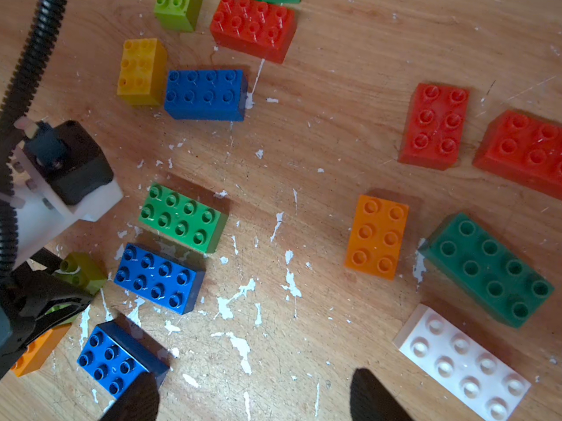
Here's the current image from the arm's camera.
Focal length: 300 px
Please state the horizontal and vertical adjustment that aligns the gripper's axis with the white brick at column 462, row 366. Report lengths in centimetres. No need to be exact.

The alignment correction needed for the white brick at column 462, row 366 in the gripper's frame is 12 centimetres right and 6 centimetres down.

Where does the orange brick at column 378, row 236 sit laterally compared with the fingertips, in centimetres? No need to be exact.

8 centimetres right, approximately.

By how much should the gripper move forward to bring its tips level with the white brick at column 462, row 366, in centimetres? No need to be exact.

Looks like 6 centimetres.

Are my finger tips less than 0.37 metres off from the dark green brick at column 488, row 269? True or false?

True

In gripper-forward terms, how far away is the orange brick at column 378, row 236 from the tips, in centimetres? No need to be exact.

The orange brick at column 378, row 236: 11 centimetres.

